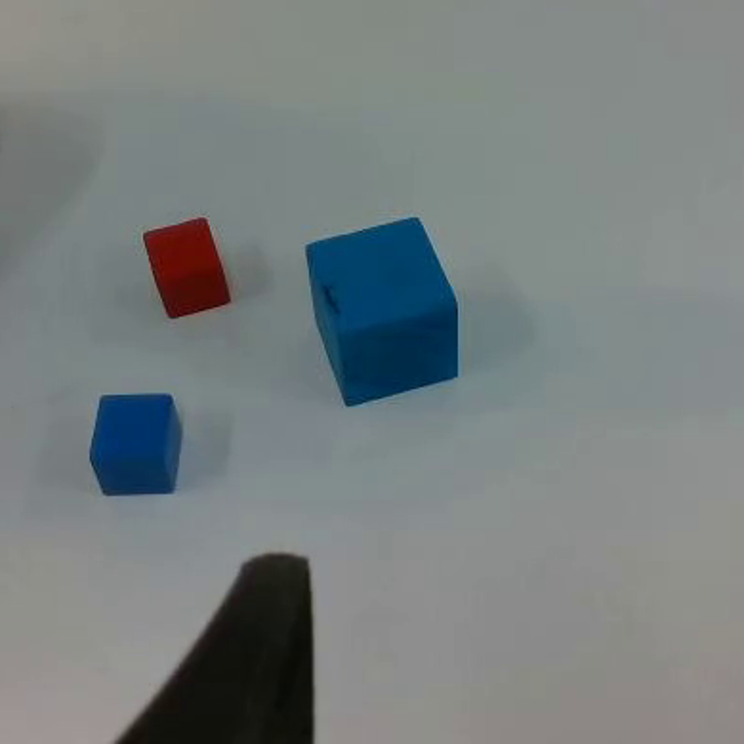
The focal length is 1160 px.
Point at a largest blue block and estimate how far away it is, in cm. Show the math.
Pixel: (382, 311)
Edge pixels: (366, 230), (406, 391)
Size in pixels = sqrt((406 - 366)**2 + (391 - 230)**2) = 166 px
Real size ~ 6.8 cm
Depth = focal length * real size / size in pixels = 1160 * 6.8 / 166 = 47.5 cm
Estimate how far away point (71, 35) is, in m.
0.651
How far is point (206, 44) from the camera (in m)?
0.638
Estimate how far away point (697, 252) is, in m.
0.515
